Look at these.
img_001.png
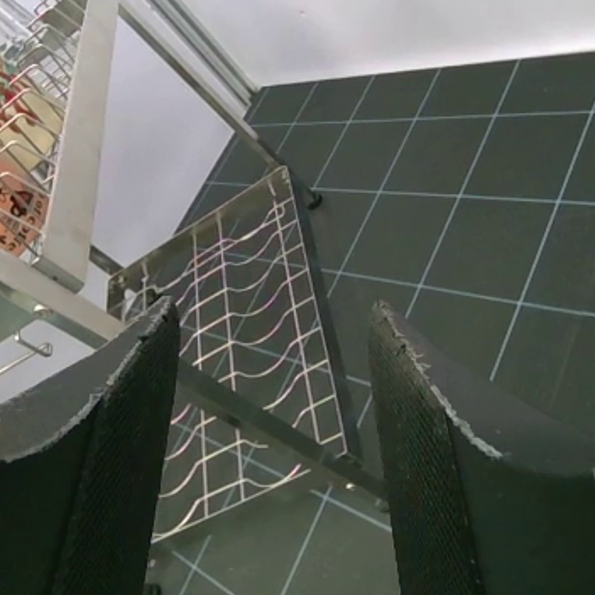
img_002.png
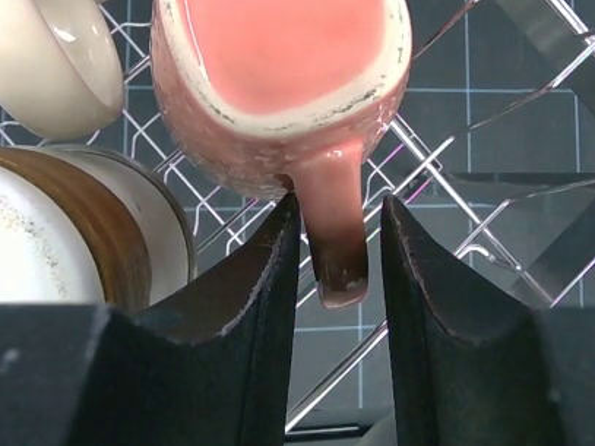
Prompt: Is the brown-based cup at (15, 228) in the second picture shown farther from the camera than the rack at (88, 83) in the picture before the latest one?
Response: nope

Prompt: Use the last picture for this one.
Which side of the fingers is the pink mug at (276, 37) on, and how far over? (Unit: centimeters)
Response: 1.0 centimeters left

